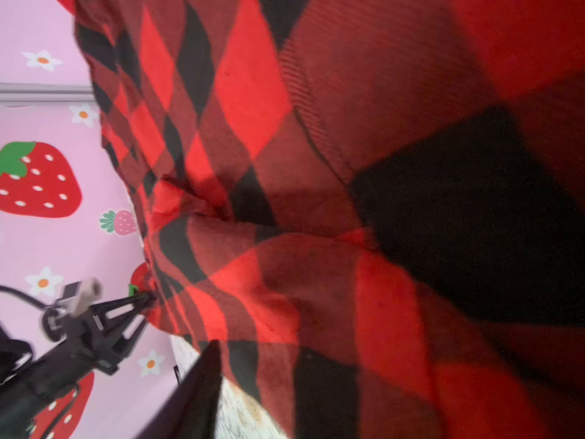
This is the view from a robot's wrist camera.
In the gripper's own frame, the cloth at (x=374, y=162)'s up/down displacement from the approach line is 69 mm up.
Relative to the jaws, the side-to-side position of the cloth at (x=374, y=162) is 27 mm to the right.
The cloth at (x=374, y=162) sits 67 mm from the camera.
